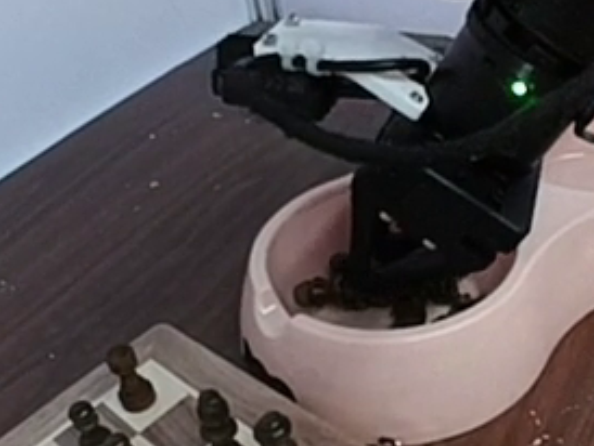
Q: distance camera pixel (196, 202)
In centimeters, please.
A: 50.9 cm.
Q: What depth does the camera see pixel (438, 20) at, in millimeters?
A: 766 mm.
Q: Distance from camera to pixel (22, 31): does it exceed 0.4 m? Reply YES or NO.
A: YES.
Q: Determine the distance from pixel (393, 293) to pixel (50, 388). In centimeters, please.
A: 19.2 cm.
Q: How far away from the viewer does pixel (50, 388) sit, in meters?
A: 0.375 m.
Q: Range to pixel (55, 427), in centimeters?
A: 31.5 cm.
